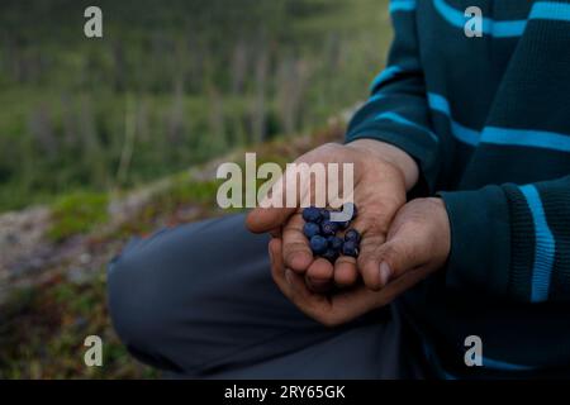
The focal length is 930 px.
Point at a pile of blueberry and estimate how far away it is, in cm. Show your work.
Position in the image: (329, 233)
Opposite edges: (303, 213), (357, 255)
Size in the image = sqrt((357 - 303)^2 + (255 - 213)^2) = 68 px
Real size ≈ 5.8 cm
Depth = focal length * real size / size in the image = 930 * 5.8 / 68 = 79.3 cm
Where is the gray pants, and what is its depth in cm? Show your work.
Position in the image: (241, 314)
Opposite edges: (109, 274), (423, 372)
Size in the image = sqrt((423 - 109)^2 + (372 - 274)^2) = 329 px
Real size ≈ 34.9 cm
Depth = focal length * real size / size in the image = 930 * 34.9 / 329 = 98.7 cm
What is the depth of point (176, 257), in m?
0.997
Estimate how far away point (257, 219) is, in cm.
78.6
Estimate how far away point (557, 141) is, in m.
0.833
